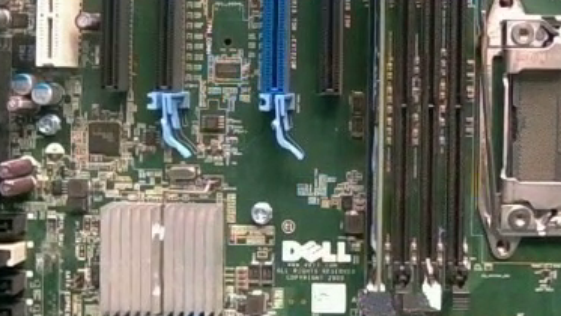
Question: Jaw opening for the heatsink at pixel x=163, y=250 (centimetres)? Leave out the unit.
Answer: 4.4

